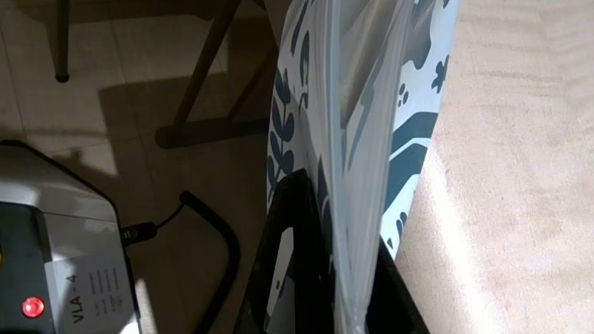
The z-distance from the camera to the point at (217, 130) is 1028 millimetres.
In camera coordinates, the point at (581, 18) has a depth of 315 millimetres.
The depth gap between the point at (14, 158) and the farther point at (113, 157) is 315 millimetres.
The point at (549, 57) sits 295 millimetres from the camera.
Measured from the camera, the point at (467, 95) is 265 millimetres away.
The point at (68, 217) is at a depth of 668 millimetres.
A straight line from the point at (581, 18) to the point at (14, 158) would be 656 millimetres long.
